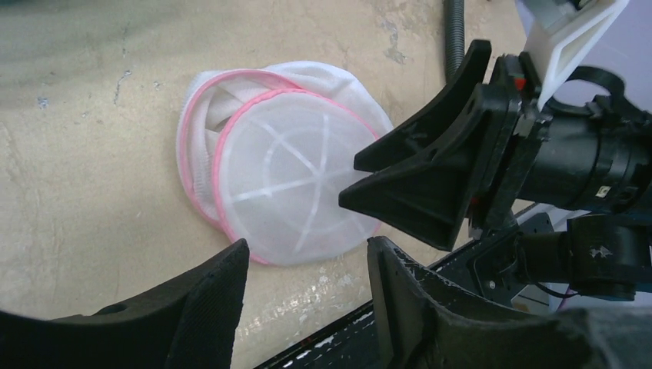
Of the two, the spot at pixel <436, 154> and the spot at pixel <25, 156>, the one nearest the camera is the spot at pixel <436, 154>.
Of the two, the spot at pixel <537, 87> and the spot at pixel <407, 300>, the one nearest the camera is the spot at pixel <407, 300>.
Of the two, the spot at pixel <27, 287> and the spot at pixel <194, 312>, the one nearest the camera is the spot at pixel <194, 312>.
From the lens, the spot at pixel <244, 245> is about 134 mm away.
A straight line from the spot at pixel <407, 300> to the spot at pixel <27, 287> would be 228 mm long.
